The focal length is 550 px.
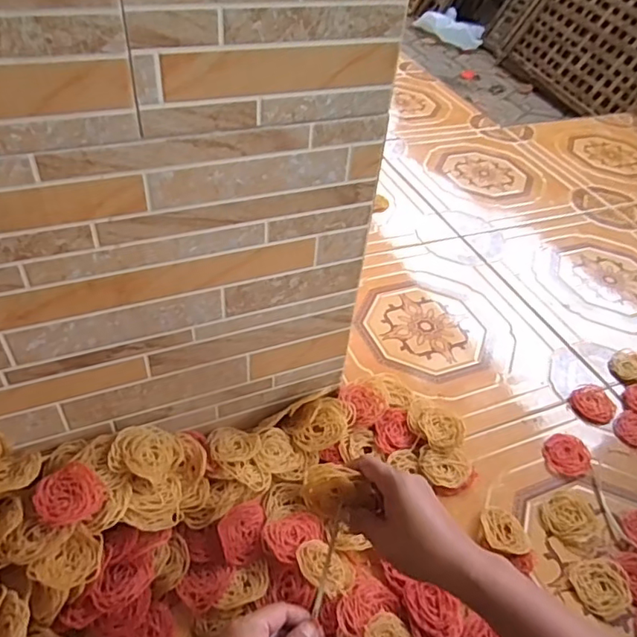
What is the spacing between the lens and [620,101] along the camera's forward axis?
5.609 feet

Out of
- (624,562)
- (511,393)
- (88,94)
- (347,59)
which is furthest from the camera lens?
(511,393)

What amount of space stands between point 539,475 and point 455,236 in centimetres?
52.7

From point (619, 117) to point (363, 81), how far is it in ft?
4.959

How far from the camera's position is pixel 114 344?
521 mm

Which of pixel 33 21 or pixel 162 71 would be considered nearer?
pixel 33 21

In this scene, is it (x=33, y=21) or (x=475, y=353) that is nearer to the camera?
(x=33, y=21)

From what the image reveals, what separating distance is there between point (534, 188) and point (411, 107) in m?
0.471

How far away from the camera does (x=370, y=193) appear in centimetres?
52.1

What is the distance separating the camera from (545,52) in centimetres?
195.6

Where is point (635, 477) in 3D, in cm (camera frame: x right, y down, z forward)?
(40.4, 20.2, 70.0)

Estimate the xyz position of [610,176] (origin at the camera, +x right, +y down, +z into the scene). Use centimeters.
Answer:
(70.2, -34.1, 132.1)

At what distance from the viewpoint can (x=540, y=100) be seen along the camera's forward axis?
6.245ft

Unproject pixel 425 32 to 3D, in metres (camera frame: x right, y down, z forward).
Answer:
(0.458, -1.226, 2.356)

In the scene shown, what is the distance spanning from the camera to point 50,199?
40.2 cm

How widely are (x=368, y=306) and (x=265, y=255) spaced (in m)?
0.396

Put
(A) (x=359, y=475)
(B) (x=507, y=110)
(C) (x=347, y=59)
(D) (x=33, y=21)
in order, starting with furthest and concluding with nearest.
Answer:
(B) (x=507, y=110), (A) (x=359, y=475), (C) (x=347, y=59), (D) (x=33, y=21)

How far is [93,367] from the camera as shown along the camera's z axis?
20.80 inches

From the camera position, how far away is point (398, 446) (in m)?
0.686

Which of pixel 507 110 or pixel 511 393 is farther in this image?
pixel 507 110

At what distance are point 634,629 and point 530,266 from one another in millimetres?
633

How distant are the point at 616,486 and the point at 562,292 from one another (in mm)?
394

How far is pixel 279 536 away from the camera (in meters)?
0.580
